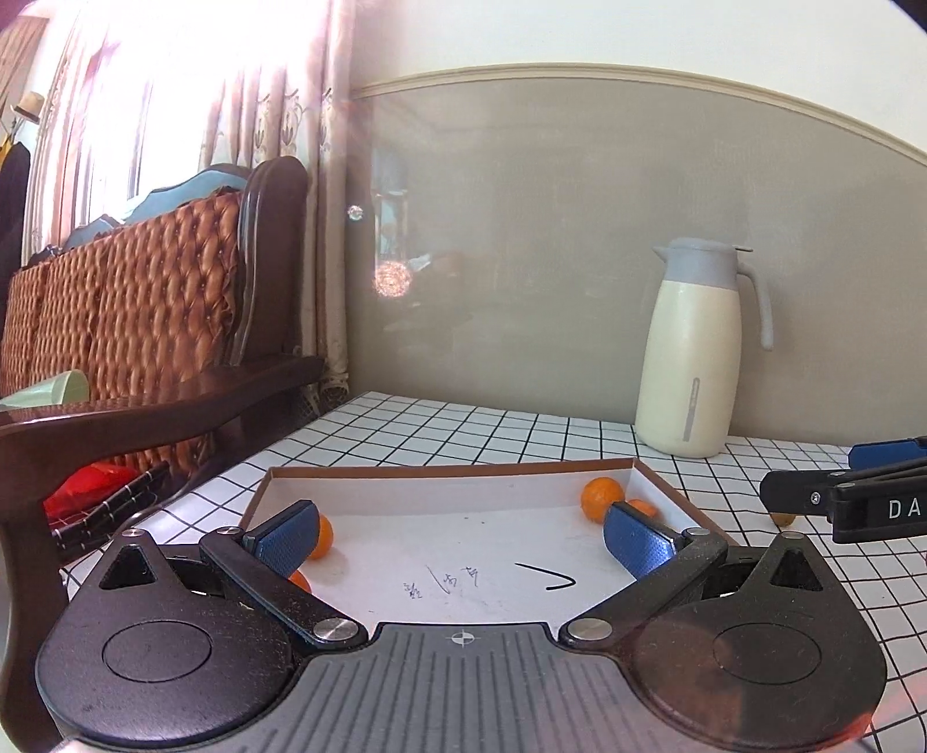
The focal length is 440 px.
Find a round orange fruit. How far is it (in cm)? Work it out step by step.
Position in the image: (600, 492)
Edge pixels: (584, 514), (615, 481)
Span in pixels = √((615 - 584)² + (514 - 481)²) = 45 px
True span ≈ 3.9 cm
Distance = focal length · true span / span in pixels = 440 · 3.9 / 45 = 38.1 cm
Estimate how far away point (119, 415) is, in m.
0.325
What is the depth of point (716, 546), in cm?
8.3
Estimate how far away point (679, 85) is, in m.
0.480
